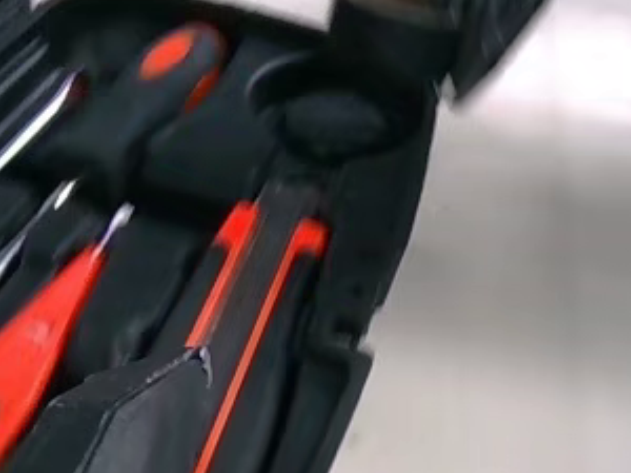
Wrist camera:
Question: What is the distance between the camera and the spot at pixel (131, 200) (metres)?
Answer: 0.248 m.

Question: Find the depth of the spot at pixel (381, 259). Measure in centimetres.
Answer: Estimated at 23.9 cm.

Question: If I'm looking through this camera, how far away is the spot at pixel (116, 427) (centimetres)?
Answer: The spot at pixel (116, 427) sits about 7.7 cm away.

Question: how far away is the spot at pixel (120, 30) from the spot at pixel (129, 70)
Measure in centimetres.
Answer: Approximately 2.9 cm.

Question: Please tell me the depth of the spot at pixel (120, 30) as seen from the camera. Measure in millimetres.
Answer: It's 305 mm away.

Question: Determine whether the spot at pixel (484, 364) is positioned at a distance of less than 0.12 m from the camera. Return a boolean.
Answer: False

